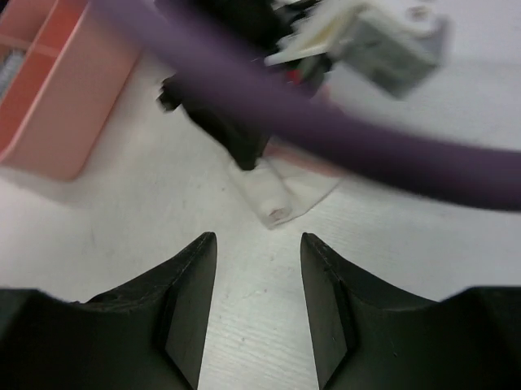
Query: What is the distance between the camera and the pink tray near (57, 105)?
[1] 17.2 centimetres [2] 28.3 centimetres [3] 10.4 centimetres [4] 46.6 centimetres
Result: [2]
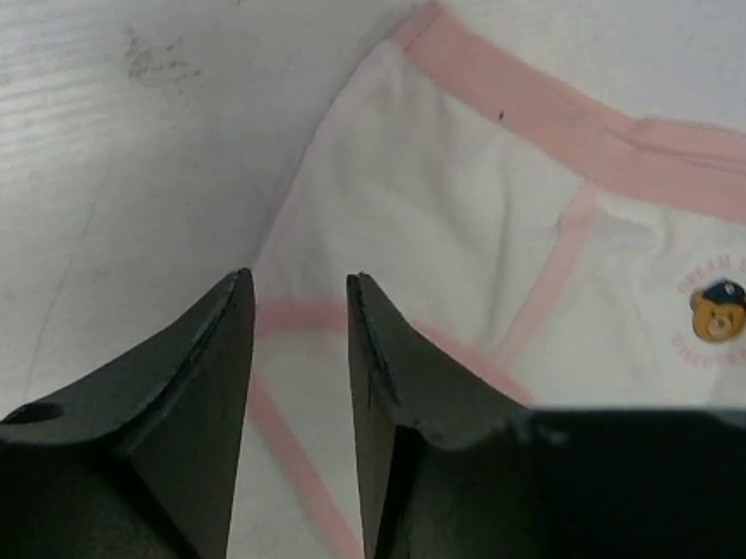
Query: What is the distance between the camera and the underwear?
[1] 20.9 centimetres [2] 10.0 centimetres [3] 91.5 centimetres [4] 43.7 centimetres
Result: [1]
